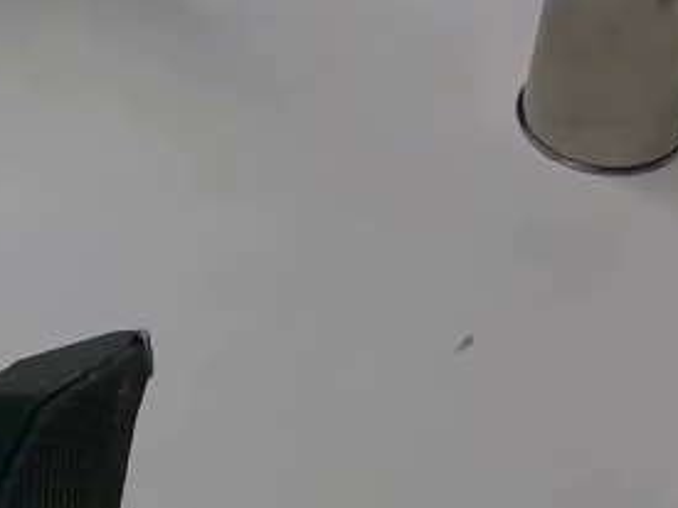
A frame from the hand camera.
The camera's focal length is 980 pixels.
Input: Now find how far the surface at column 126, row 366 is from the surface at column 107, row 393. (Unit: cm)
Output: 0.7
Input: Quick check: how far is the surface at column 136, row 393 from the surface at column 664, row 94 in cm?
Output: 23.2
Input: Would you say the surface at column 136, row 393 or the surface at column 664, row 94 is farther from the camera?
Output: surface at column 664, row 94
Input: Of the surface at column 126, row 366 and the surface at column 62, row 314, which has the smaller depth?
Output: surface at column 126, row 366
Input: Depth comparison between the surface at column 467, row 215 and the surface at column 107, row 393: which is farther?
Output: surface at column 467, row 215
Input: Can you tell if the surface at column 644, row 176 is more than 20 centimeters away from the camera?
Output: Yes
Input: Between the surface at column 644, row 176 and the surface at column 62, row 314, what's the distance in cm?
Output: 18.2
